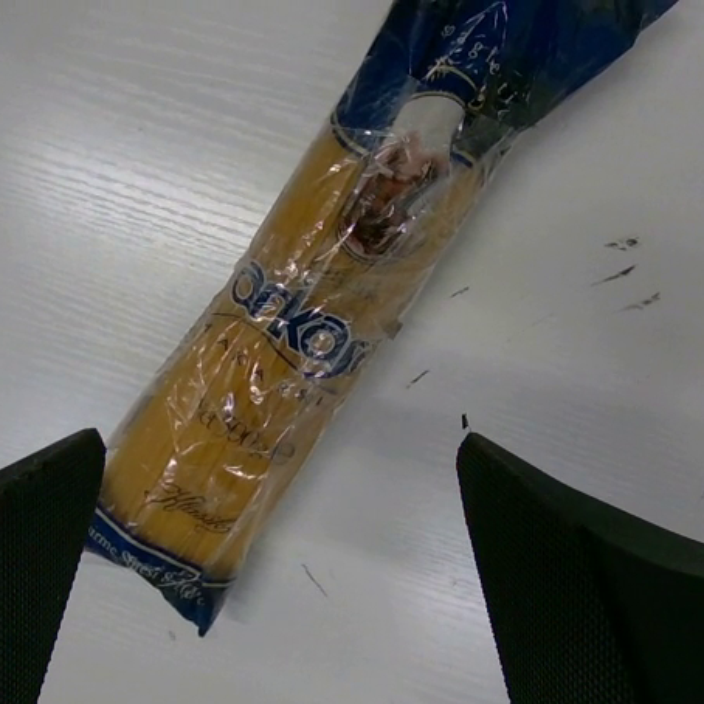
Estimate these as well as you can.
**Left/right offset of the pasta packet at (459, 76) with respect to the end effector? Tell me briefly.**
From here, 5.2cm right.

**If the hand keeps moving straight where it points, how far until the fingertips are level with the pasta packet at (459, 76)? Tell me briefly.**
Roughly 10.2cm.

